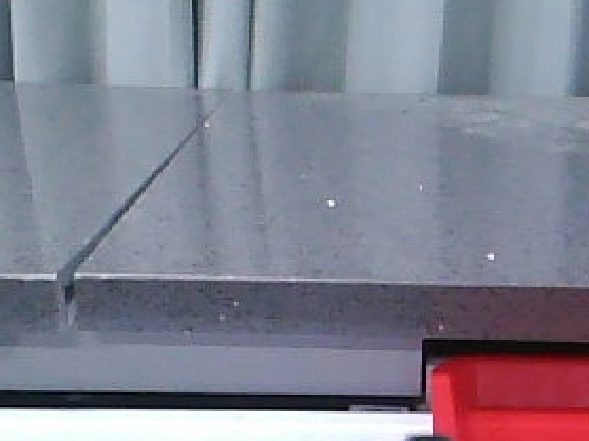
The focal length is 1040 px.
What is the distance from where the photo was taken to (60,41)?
1327 mm

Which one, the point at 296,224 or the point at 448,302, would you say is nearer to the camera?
the point at 448,302

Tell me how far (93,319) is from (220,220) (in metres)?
0.13

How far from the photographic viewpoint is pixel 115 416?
26.93 inches

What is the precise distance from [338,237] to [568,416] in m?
0.20

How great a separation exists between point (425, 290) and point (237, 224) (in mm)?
172

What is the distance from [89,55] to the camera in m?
1.34

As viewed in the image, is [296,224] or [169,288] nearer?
[169,288]

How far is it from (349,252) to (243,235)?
0.08m

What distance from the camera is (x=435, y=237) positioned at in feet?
2.35

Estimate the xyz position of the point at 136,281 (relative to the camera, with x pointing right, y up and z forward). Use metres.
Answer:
(-0.097, -0.038, 0.654)

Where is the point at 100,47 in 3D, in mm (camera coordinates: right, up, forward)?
(-240, 215, 1330)

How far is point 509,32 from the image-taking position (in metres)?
1.26

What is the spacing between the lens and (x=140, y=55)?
1.30m

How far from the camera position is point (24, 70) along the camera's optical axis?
4.327 feet

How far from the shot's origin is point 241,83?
1302 millimetres

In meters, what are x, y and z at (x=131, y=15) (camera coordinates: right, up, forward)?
(-0.195, 0.248, 1.292)

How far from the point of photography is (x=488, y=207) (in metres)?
0.79

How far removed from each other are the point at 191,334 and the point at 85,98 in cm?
60.3

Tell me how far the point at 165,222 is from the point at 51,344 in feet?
0.40
